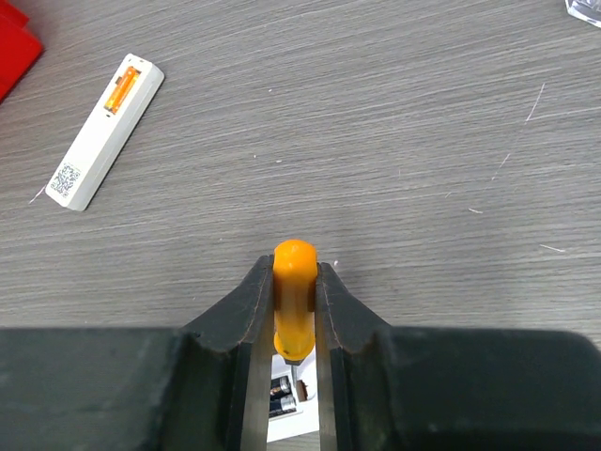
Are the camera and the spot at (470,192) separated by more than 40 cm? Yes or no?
No
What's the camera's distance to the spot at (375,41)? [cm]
28.1 cm
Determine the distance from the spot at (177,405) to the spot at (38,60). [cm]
50.6 cm
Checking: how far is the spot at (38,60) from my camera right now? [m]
0.406 m
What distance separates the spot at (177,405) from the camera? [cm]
3.6 cm
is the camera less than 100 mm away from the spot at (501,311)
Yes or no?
No
